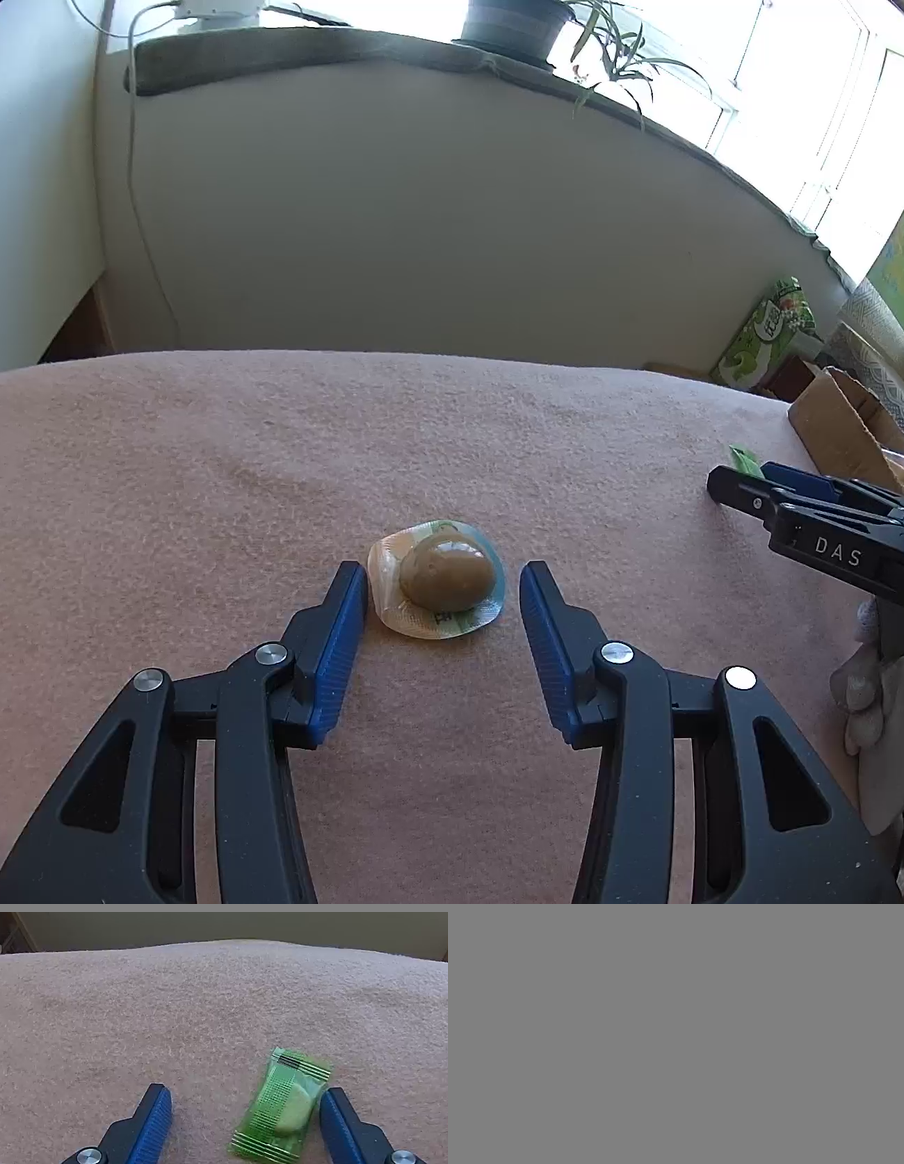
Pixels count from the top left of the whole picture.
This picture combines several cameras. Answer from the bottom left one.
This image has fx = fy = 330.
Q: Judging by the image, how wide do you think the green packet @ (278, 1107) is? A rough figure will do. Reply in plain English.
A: 2 cm wide.
